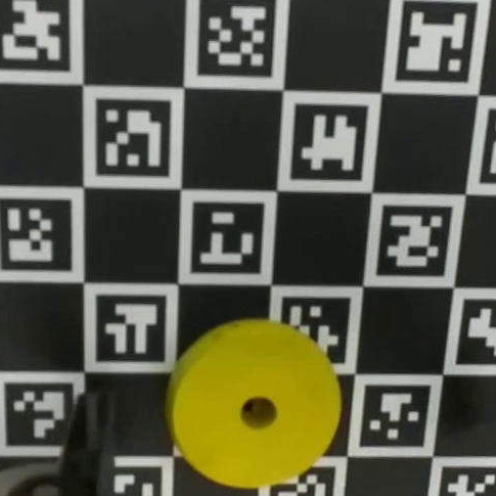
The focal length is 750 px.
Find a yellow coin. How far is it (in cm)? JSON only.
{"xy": [255, 387], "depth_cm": 15.7}
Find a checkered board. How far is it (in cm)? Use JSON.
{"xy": [446, 153], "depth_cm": 15.5}
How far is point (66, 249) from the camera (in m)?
0.156
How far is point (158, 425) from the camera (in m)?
0.168
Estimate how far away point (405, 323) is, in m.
0.164
